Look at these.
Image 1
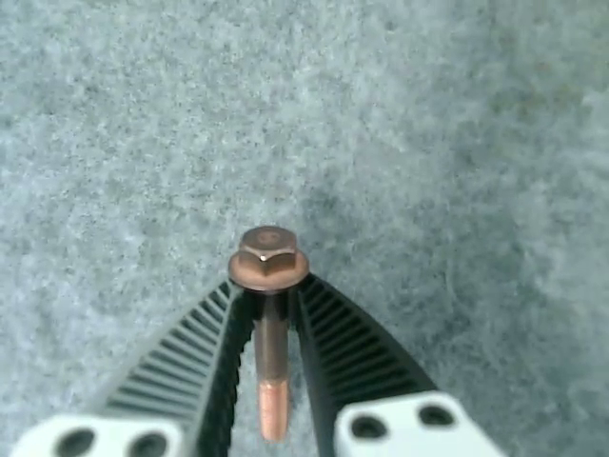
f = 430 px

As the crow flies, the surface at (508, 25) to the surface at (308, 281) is 106mm.
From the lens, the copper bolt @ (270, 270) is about 111mm away.
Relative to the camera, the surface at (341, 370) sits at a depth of 89mm.
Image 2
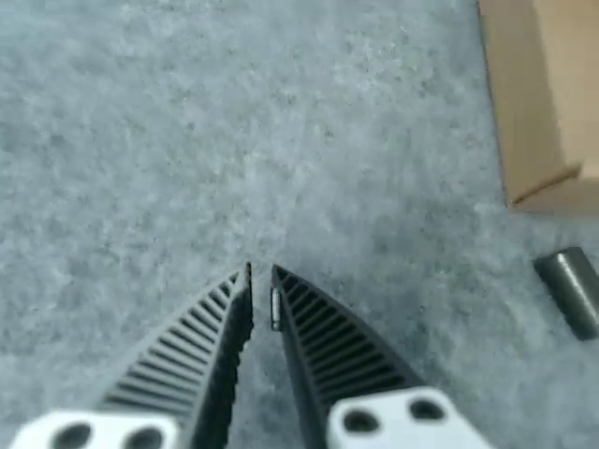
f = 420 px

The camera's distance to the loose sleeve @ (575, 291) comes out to 157mm.
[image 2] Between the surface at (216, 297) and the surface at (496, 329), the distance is 113mm.
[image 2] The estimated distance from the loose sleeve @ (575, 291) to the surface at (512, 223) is 34mm.
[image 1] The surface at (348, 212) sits 146mm from the camera.
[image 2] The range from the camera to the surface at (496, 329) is 163mm.
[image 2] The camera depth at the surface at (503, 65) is 185mm.
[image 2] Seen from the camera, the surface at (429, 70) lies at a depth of 190mm.
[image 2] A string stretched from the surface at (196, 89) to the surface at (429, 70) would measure 102mm.
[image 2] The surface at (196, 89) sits 173mm from the camera.
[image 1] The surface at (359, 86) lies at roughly 145mm from the camera.
